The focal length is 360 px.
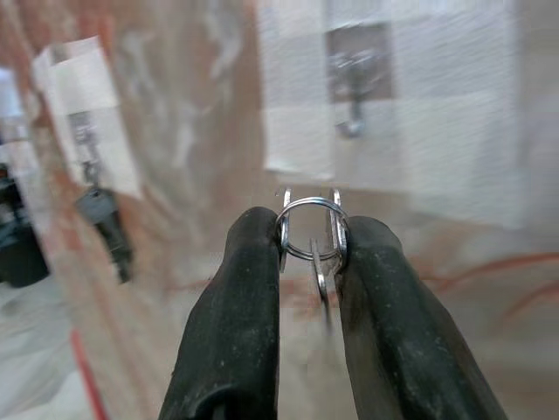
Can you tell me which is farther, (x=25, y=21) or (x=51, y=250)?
(x=51, y=250)

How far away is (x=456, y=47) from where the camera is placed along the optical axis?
4.12 inches

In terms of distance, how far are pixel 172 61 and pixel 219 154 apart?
54mm

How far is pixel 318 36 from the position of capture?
12.9 cm

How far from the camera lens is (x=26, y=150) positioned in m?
0.345

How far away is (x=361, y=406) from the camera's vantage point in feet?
0.238

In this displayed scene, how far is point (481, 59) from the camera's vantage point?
102mm

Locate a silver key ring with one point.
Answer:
(312, 228)

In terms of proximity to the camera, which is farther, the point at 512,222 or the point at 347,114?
the point at 347,114

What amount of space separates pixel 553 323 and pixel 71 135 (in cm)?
31.8

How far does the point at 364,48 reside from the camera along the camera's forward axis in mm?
121

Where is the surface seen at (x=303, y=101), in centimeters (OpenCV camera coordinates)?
(0.9, -4.5, 14.2)

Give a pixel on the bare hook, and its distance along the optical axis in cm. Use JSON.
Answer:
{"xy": [354, 95], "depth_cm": 12.8}

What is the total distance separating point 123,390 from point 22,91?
34.1cm

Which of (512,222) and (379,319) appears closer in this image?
(379,319)

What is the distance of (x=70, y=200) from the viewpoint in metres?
0.320

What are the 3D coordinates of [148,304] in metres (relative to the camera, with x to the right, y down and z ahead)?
(-0.112, 0.079, 0.292)

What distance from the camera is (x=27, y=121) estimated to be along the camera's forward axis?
31.9 centimetres

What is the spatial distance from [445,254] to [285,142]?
0.080 metres
